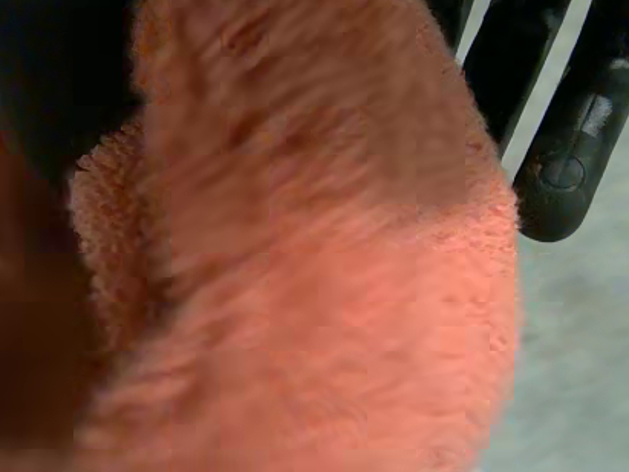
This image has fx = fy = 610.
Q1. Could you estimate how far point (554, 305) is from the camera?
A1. 50.0 centimetres

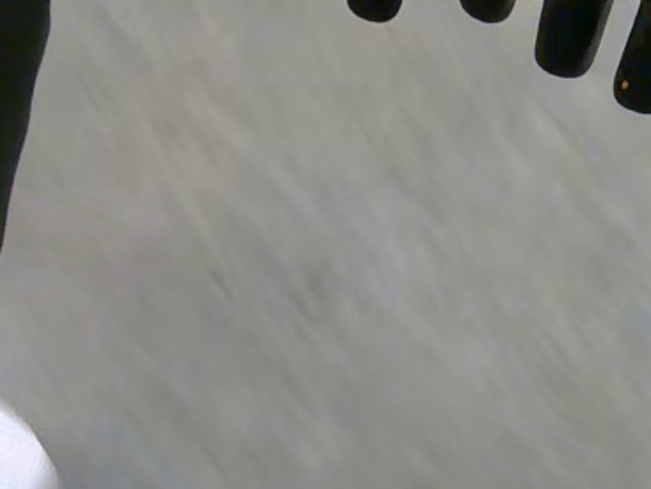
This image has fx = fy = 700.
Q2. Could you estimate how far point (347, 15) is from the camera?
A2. 58.5 centimetres

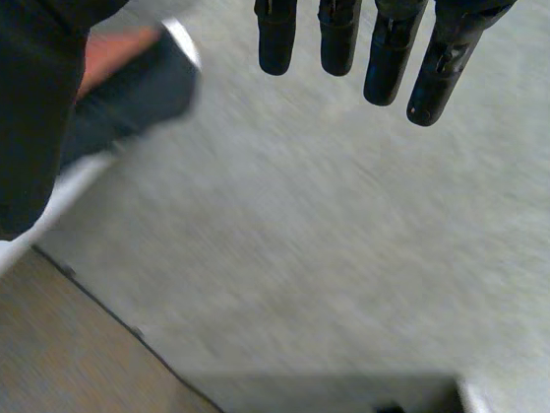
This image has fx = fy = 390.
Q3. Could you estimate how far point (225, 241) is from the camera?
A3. 85.1 centimetres

